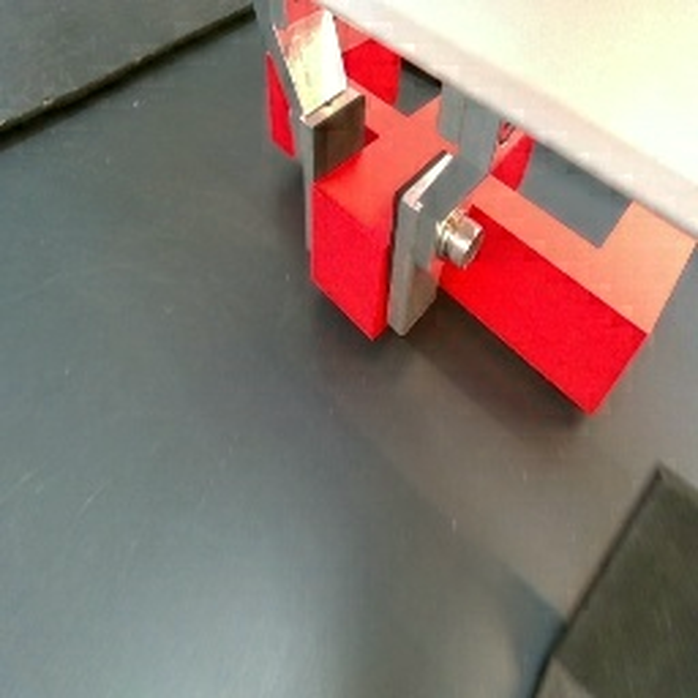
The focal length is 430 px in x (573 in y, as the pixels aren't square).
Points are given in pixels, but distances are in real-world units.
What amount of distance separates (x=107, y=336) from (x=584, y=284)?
15.7 centimetres

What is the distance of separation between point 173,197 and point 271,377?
0.091m

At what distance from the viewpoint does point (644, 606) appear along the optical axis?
8.7cm

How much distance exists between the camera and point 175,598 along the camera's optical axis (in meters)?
0.108

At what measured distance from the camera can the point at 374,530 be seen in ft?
0.386

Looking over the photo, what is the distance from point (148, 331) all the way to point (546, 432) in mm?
137

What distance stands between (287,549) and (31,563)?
0.067 metres

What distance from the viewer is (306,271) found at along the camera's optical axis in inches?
6.62

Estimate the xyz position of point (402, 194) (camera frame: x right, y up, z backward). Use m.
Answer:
(0.017, 0.033, -0.120)

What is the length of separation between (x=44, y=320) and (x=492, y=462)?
0.158 meters

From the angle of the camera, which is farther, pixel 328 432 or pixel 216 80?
pixel 216 80

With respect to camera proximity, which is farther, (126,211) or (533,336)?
(126,211)

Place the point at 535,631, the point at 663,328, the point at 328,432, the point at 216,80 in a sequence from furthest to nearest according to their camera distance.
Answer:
the point at 216,80 > the point at 663,328 > the point at 328,432 > the point at 535,631

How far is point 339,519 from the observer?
11.9 cm

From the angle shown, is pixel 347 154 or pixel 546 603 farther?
pixel 347 154

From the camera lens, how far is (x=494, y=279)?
0.145 m

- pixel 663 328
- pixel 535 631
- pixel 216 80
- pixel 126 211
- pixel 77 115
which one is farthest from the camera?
pixel 216 80

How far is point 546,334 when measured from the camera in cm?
13.8

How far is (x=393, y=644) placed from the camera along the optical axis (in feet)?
0.340

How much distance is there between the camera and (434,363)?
0.147m

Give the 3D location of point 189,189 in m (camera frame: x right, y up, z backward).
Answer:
(-0.069, 0.055, -0.193)

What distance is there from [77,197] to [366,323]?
0.462ft

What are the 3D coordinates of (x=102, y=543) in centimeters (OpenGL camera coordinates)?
(-6.4, -3.9, -11.4)
